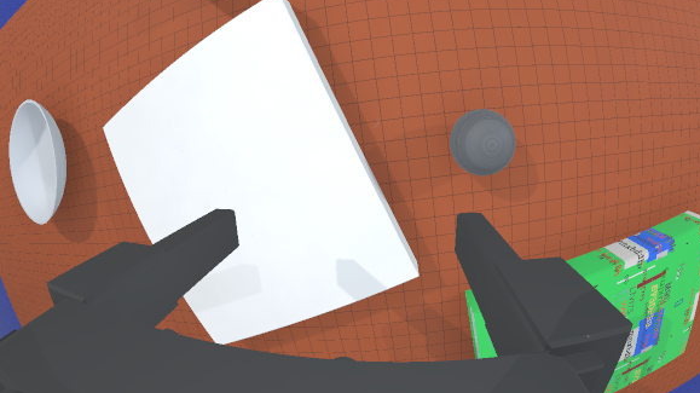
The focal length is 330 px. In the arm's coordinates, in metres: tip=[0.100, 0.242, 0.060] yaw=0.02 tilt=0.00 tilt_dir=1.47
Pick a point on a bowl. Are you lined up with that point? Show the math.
Bowl: at (36, 161)
Where the gripper would land: (355, 202)
Offset right in the image ≈ -0.404 m
Offset up in the image ≈ 0.030 m
Image right, in the arm's axes = (cos(yaw), sin(yaw)) = (cos(0.02), sin(0.02)) = (1.000, 0.020)
Image up, in the arm's axes = (-sin(yaw), cos(yaw)) = (-0.020, 1.000)
Move = offset right * image right + offset up * image up = -0.404 * (1.000, 0.020) + 0.030 * (-0.020, 1.000) = (-0.405, 0.022) m
New position = tip + move = (0.100, 0.242) + (-0.405, 0.022) = (-0.305, 0.264) m
Length of the move = sqrt((-0.405)^2 + 0.022^2) = 0.406 m
Lined up (within 0.02 m)? 0.406 >= 0.02, so no
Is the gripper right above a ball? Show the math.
Ball: at (482, 142)
Where the gripper would land: (355, 202)
Offset right in the image ≈ 0.076 m
Offset up in the image ≈ 0.039 m
Image right, in the arm's axes = (cos(yaw), sin(yaw)) = (cos(0.02), sin(0.02)) = (1.000, 0.020)
Image up, in the arm's axes = (-sin(yaw), cos(yaw)) = (-0.020, 1.000)
Move = offset right * image right + offset up * image up = 0.076 * (1.000, 0.020) + 0.039 * (-0.020, 1.000) = (0.075, 0.041) m
New position = tip + move = (0.100, 0.242) + (0.075, 0.041) = (0.175, 0.283) m
Length of the move = sqrt(0.075^2 + 0.041^2) = 0.085 m
Lined up (within 0.02 m)? 0.085 >= 0.02, so no
